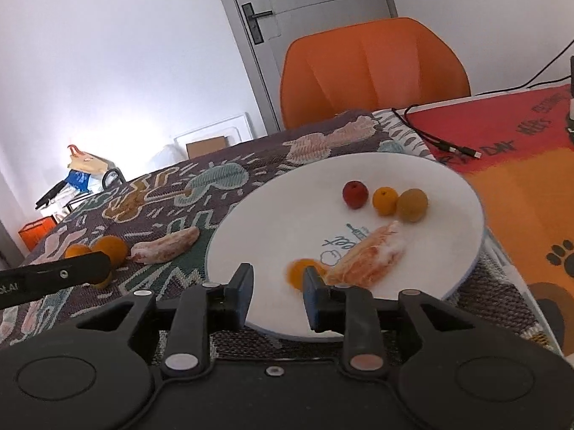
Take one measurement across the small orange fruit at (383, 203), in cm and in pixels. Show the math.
True size ≈ 2.4 cm
Opposite edges: (382, 215), (387, 186)
Apparent size = √((387 - 382)² + (215 - 186)²) = 29 px
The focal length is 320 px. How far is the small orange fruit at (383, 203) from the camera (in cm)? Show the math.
Depth = focal length × true size / apparent size = 320 × 2.4 / 29 = 26.5 cm
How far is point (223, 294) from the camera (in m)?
0.097
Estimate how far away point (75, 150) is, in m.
1.777
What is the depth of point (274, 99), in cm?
167.6
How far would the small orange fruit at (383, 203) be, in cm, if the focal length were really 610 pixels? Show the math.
Depth = focal length × true size / apparent size = 610 × 2.4 / 29 = 50.5 cm
